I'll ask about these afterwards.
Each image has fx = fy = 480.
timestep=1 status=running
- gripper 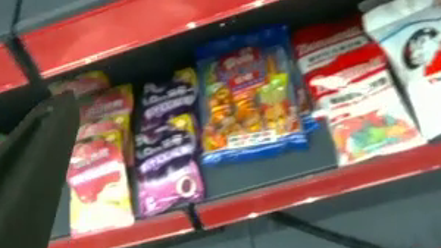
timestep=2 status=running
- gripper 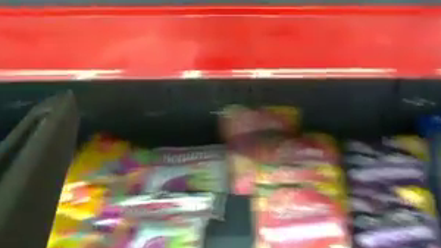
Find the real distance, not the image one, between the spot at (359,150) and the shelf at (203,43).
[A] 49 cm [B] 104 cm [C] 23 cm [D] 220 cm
[A]
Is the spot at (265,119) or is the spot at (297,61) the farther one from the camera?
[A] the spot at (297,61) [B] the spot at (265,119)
[B]
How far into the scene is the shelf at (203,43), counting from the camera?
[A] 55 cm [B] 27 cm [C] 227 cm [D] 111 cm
[B]
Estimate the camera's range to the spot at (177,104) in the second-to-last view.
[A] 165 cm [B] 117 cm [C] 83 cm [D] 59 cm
[C]
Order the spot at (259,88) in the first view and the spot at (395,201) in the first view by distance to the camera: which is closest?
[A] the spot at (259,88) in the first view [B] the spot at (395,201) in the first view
[A]
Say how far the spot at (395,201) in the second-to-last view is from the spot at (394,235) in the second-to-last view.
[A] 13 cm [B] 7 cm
[B]
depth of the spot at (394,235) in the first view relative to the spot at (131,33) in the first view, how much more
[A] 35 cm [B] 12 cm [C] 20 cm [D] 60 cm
[D]
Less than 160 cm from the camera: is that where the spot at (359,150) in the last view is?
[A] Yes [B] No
[A]
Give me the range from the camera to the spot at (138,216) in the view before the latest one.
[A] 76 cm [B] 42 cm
[A]
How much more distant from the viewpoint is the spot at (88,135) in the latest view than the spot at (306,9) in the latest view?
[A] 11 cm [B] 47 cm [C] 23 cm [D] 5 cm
[B]
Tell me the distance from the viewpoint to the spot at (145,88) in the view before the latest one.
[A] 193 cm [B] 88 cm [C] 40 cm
[B]
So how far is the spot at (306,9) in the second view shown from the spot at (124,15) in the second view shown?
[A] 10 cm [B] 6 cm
[A]
